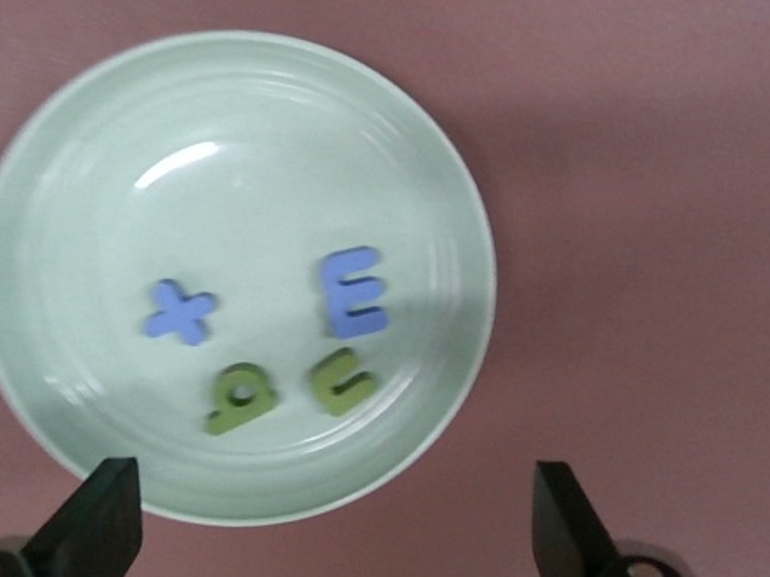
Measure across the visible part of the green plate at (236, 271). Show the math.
Real size ~ 19.9 cm
Edges: (4, 159), (465, 395)
Size in the image = sqrt((465 - 4)**2 + (395 - 159)**2) = 518 px
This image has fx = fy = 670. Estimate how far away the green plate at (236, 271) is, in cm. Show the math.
Distance = focal length * real size / size in the image = 670 * 19.9 / 518 = 25.7 cm
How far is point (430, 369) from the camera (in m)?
0.289
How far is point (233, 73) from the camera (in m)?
0.259
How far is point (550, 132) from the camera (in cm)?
29.1
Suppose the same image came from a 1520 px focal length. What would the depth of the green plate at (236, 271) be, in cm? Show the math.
Distance = focal length * real size / size in the image = 1520 * 19.9 / 518 = 58.4 cm
